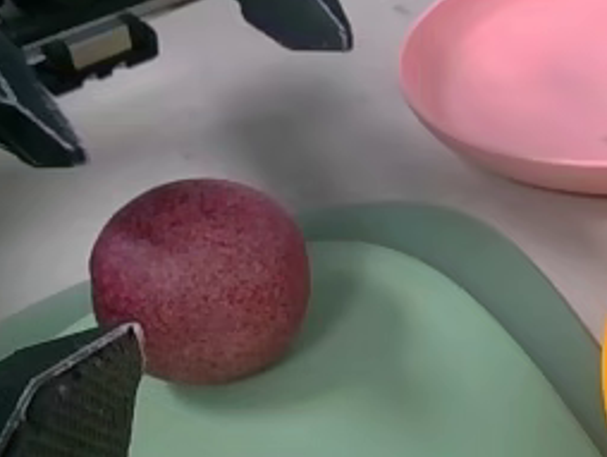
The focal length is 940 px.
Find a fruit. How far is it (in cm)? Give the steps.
Position in the image: (201, 259)
Edges: (95, 295), (308, 268)
Apparent span = sqrt((308 - 95)**2 + (295 - 268)**2) = 215 px
Actual span ~ 5.9 cm
Depth = focal length * actual span / apparent span = 940 * 5.9 / 215 = 25.8 cm
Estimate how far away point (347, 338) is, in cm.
28.0
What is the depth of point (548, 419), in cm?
24.0
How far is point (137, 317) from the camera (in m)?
0.256
